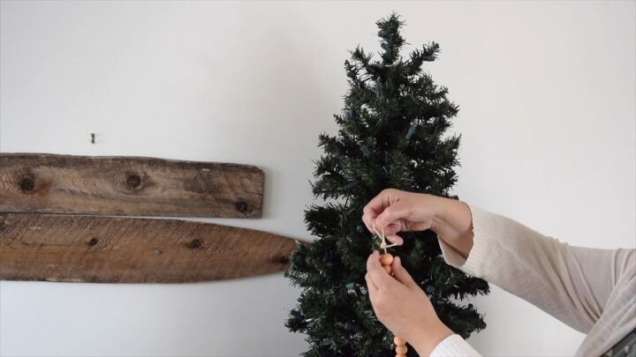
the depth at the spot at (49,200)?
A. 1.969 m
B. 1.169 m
B
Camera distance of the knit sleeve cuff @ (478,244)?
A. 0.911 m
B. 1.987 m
A
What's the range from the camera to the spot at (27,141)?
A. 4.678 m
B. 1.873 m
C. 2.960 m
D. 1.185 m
D
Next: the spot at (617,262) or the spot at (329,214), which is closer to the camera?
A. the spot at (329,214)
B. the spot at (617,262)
B
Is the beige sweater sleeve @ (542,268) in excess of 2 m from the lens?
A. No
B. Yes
A
